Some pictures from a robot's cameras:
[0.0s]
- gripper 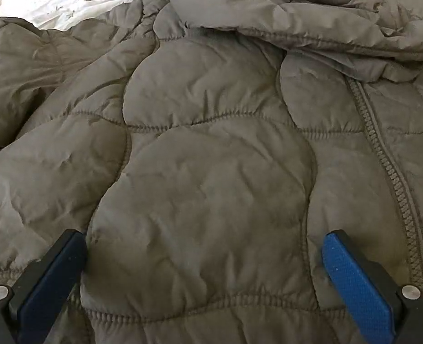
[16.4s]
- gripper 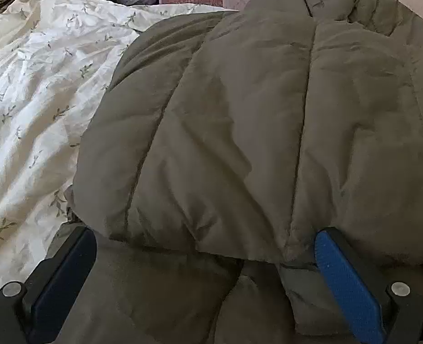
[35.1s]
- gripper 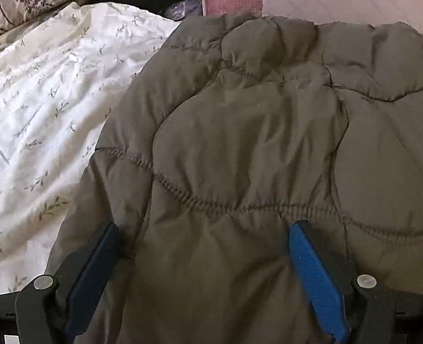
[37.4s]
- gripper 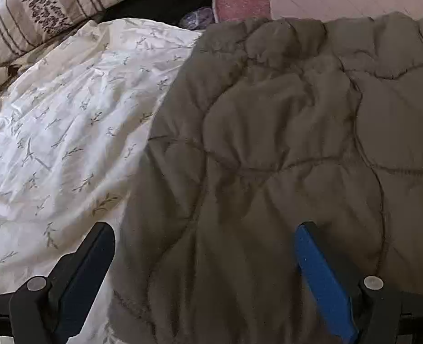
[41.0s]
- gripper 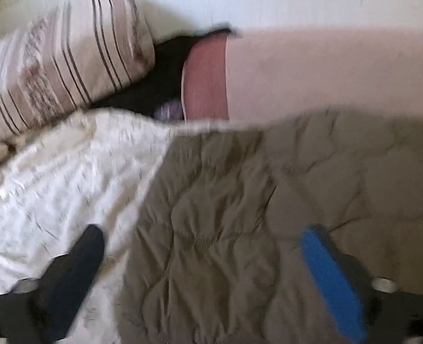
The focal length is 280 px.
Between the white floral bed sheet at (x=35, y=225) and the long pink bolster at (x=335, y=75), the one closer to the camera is the white floral bed sheet.
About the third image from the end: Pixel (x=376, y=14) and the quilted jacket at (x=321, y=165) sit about 341mm from each other.
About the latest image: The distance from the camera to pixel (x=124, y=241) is 348mm.
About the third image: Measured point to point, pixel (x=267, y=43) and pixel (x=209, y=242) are 150mm apart.
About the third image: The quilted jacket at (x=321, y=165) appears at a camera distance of 123mm.
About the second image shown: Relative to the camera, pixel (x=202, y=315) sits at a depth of 113mm.
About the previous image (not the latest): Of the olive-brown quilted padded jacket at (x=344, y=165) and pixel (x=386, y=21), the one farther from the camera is pixel (x=386, y=21).
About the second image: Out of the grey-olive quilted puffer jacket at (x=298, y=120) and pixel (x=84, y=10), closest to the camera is the grey-olive quilted puffer jacket at (x=298, y=120).
